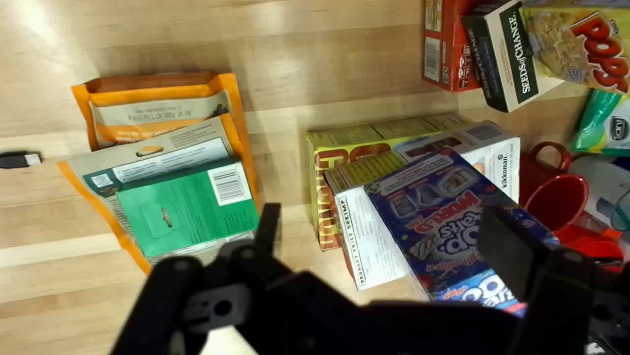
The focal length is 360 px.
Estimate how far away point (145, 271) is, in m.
0.442
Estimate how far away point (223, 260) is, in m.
0.115
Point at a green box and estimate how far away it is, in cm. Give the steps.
Position in the image: (189, 207)
Endpoints: (129, 222), (249, 190)
Size in pixels = √((249 − 129)² + (222 − 190)²) = 124 px
Actual size ≈ 12.5 cm
Depth = focal length × actual size / size in pixels = 360 × 12.5 / 124 = 36.3 cm
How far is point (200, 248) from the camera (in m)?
0.415
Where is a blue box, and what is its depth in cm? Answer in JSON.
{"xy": [429, 197], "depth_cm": 32.3}
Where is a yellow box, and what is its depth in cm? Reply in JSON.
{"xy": [337, 146], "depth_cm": 39.6}
